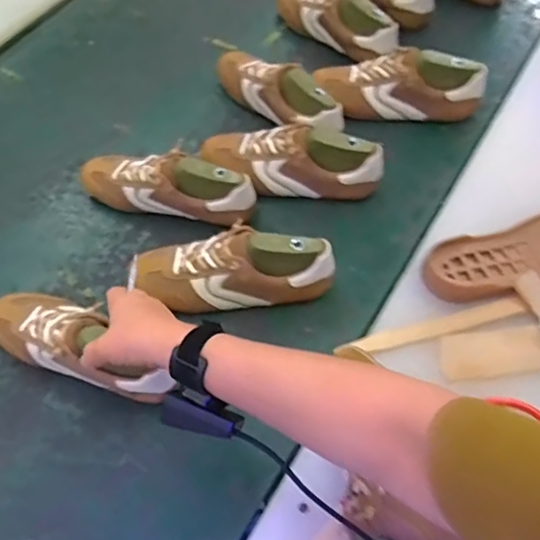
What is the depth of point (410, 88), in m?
0.817
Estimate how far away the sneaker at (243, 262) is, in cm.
69.2
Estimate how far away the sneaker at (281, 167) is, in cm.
79.1
